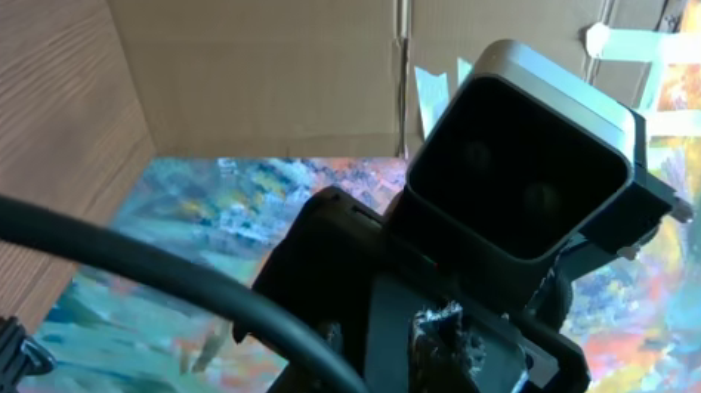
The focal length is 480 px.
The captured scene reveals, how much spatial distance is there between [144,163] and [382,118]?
0.411 m

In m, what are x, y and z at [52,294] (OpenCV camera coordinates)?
(-0.360, 0.118, 0.609)

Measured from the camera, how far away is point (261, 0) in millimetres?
711

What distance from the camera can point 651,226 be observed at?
110mm

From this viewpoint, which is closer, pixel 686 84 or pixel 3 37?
pixel 3 37

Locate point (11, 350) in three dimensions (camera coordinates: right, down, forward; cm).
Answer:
(-34.5, 15.7, 51.7)

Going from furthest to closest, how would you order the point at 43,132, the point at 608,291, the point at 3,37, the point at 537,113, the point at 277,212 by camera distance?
the point at 608,291
the point at 277,212
the point at 43,132
the point at 3,37
the point at 537,113

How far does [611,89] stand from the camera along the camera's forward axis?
775 mm

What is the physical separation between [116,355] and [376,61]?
103.7 centimetres

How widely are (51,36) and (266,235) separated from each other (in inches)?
21.27

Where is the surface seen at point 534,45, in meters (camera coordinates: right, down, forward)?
(0.294, -0.242, 0.737)

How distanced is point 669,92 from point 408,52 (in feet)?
1.493

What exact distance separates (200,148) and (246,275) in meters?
0.345

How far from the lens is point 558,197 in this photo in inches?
4.25

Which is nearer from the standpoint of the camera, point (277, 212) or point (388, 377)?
point (388, 377)

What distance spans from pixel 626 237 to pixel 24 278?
625 millimetres

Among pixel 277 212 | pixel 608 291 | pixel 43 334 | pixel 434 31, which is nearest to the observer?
pixel 434 31

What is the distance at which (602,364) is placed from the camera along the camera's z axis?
4.209ft

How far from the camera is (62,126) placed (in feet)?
2.036

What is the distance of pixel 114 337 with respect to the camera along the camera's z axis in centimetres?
124.1

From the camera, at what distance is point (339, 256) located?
13.5 cm

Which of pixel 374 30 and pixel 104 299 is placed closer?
pixel 374 30

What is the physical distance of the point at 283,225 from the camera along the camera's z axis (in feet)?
3.278
